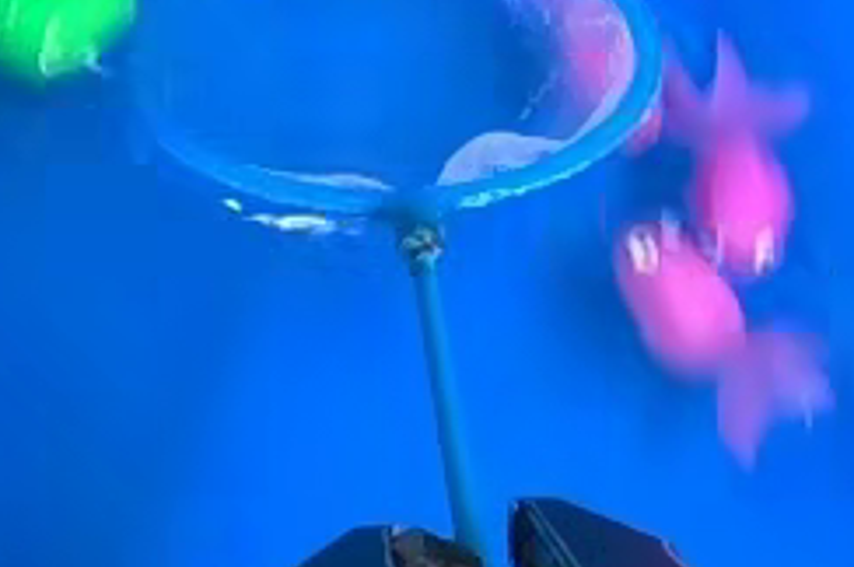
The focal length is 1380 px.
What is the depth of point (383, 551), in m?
0.082
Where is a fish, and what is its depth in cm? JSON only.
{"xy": [705, 306], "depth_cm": 20.2}
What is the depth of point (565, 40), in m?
0.180
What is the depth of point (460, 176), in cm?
16.8
